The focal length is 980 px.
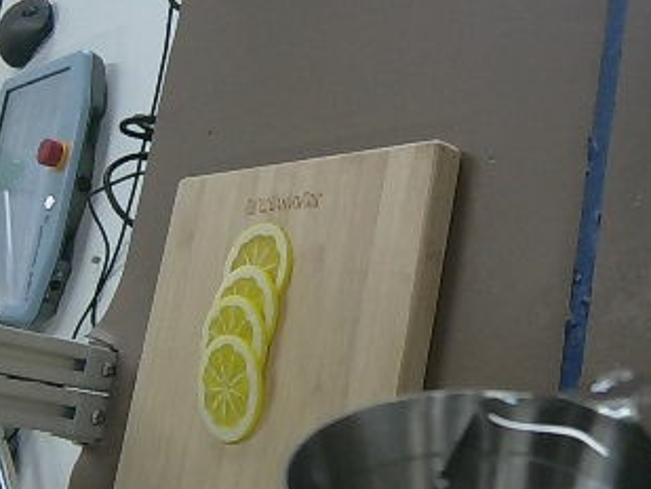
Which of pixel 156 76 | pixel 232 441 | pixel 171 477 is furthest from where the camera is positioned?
pixel 156 76

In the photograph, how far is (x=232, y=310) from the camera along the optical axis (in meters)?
0.555

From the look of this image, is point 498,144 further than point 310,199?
No

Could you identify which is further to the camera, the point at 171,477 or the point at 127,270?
the point at 127,270

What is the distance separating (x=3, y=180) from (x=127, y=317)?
1.752 ft

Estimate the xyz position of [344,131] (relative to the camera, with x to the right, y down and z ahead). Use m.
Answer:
(0.011, -0.065, 0.569)

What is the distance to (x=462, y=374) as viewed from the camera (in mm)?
453

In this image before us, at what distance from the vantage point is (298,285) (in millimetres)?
537

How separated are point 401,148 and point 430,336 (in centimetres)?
10.0

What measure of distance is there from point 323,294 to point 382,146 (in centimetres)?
8.9

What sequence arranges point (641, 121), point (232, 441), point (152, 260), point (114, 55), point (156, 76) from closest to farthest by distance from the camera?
point (641, 121)
point (232, 441)
point (152, 260)
point (156, 76)
point (114, 55)

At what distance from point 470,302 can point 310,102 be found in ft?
0.647

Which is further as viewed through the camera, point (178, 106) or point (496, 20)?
point (178, 106)

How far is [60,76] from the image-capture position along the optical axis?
110.2 cm

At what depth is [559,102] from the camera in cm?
45.3

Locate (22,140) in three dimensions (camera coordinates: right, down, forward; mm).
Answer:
(-341, -117, 1139)

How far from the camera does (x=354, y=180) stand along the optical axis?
523mm

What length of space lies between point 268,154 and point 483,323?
0.731 ft

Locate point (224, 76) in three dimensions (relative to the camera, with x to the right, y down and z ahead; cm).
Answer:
(-6.9, -11.5, 68.7)

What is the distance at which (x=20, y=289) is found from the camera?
103.7 cm

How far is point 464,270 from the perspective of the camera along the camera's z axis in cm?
46.9

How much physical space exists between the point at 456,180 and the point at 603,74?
0.297ft

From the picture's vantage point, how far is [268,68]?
64.9 cm
